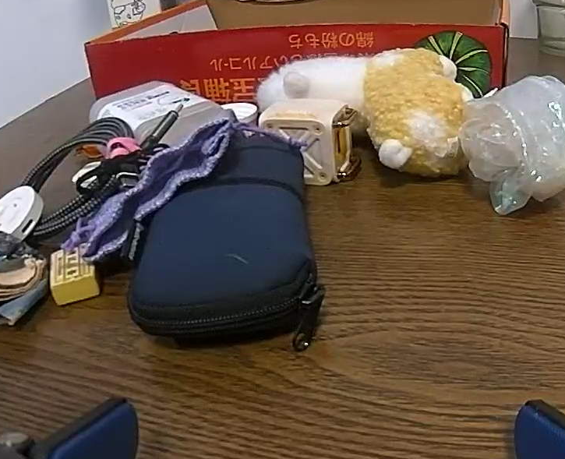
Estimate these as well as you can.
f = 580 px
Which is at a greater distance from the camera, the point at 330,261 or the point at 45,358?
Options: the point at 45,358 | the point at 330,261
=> the point at 330,261
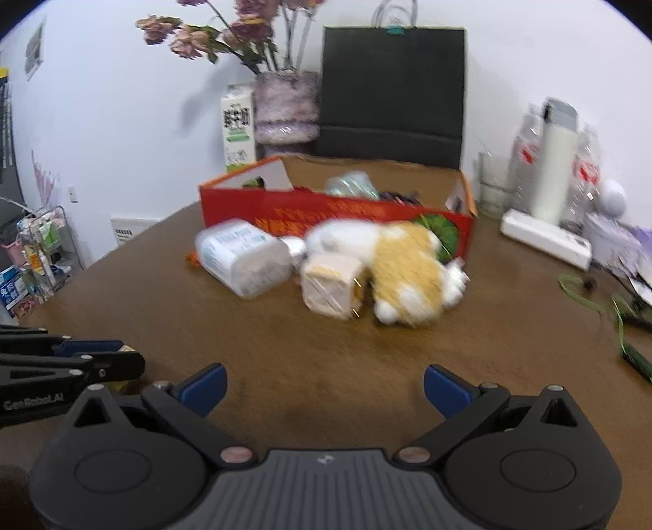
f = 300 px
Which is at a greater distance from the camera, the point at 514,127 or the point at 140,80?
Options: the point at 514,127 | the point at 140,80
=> the point at 140,80
